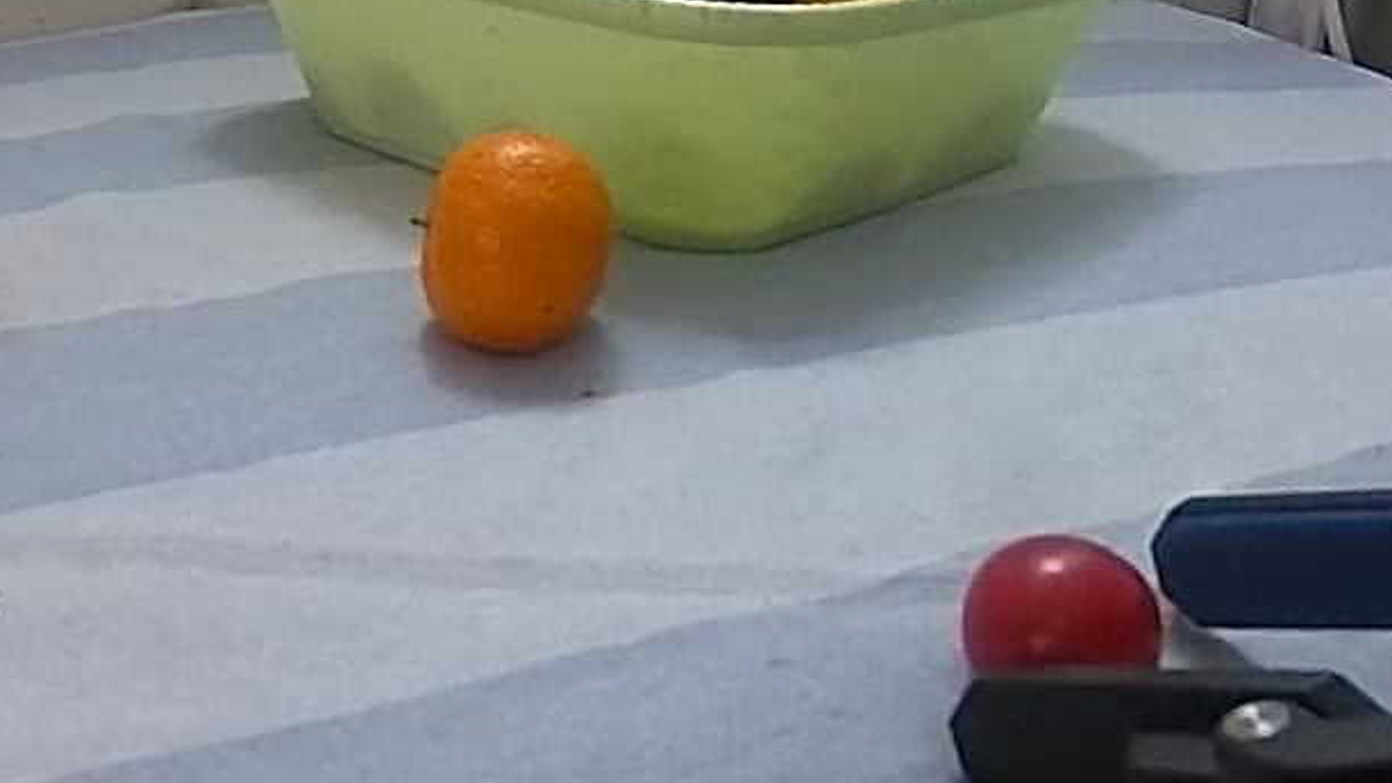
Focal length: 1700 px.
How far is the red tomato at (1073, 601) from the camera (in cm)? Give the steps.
Actual size ≈ 2.4 cm
Edge pixels: (964, 606), (1155, 598)
Apparent size = √((1155 - 964)² + (606 - 598)²) = 191 px
Distance = focal length × actual size / apparent size = 1700 × 2.4 / 191 = 21.4 cm
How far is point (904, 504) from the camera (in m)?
0.253
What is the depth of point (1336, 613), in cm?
20.5
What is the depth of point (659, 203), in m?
0.325
